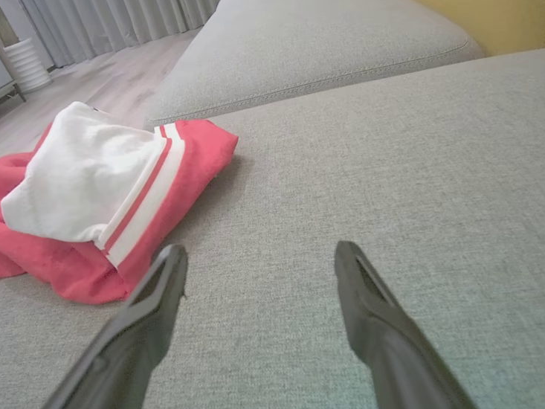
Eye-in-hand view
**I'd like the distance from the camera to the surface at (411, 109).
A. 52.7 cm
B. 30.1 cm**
B

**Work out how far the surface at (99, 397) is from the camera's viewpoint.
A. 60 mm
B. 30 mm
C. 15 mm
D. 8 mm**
A

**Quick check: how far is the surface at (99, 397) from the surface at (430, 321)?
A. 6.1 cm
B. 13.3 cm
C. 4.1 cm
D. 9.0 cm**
B

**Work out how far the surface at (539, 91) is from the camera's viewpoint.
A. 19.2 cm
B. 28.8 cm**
B

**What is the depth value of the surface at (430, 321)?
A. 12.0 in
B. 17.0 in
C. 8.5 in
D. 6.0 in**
D

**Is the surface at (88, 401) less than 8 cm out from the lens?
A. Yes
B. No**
A

